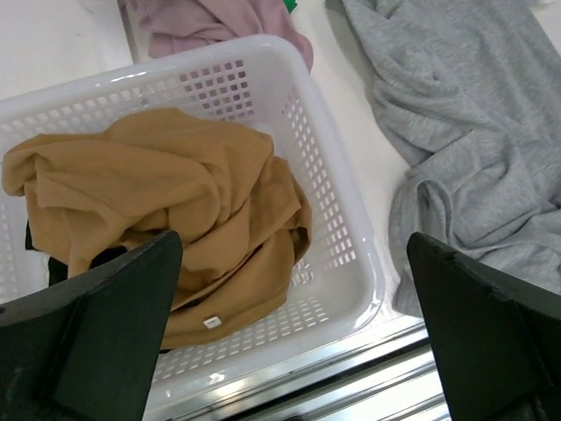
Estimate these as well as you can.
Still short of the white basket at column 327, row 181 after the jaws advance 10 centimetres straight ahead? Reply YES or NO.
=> YES
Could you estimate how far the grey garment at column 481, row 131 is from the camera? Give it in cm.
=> 41.2 centimetres.
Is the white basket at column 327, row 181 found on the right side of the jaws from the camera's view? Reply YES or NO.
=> YES
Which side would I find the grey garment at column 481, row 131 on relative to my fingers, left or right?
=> The grey garment at column 481, row 131? right.
